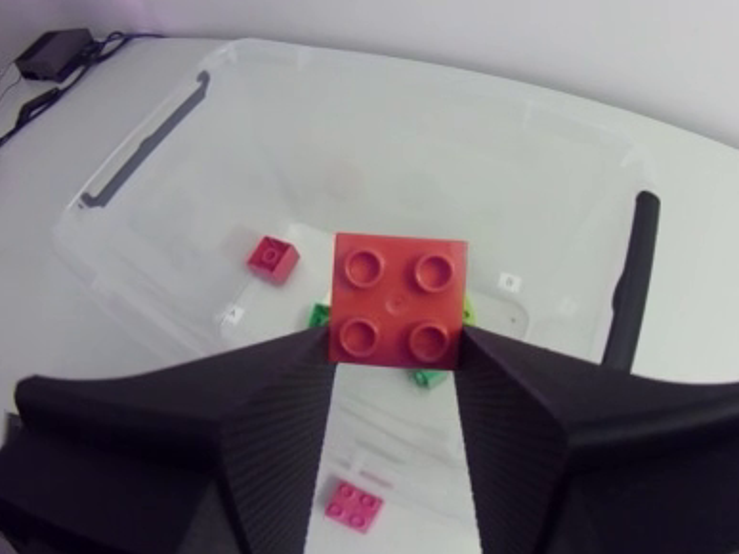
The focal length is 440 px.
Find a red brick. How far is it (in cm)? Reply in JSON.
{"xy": [400, 298], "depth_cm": 10.1}
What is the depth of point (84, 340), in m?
0.335
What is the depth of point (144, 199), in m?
0.246
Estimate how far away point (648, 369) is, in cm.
29.1
